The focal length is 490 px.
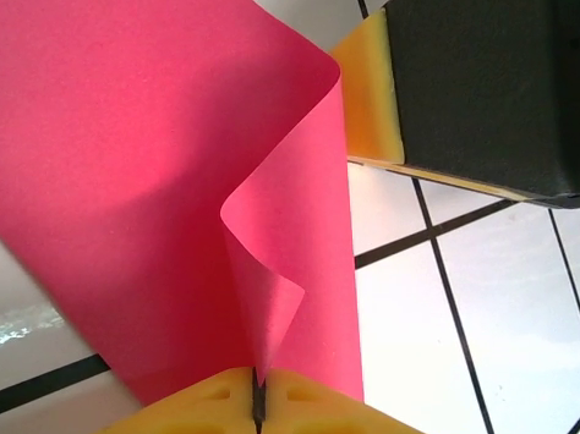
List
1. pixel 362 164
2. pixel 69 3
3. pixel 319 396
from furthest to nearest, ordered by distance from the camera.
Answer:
pixel 362 164 → pixel 69 3 → pixel 319 396

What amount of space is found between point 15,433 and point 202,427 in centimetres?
4.0

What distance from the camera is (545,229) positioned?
0.770 feet

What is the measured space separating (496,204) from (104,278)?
0.168m

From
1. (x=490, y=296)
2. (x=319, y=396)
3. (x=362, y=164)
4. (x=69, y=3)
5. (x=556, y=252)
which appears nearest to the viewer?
(x=319, y=396)

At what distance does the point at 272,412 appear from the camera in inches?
2.87

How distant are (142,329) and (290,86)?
77 millimetres

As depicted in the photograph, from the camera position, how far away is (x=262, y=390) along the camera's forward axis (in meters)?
0.081

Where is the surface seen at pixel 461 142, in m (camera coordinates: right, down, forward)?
(0.037, -0.016, 0.109)

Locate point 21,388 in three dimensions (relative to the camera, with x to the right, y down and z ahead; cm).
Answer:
(-4.9, 3.2, 8.5)

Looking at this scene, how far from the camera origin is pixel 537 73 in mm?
104

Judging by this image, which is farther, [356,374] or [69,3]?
[356,374]

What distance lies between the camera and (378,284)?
15.2cm

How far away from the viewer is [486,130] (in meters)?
0.107

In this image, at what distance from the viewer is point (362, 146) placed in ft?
0.387

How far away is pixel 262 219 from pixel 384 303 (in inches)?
2.22

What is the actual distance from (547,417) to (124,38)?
0.208 m

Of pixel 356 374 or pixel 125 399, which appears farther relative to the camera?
pixel 356 374

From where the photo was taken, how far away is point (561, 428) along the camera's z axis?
0.205 m

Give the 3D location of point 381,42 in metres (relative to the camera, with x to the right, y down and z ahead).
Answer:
(0.021, -0.040, 0.111)

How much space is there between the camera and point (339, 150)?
0.124 m

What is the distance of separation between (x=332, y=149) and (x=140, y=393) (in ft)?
0.237

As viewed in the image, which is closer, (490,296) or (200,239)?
(200,239)
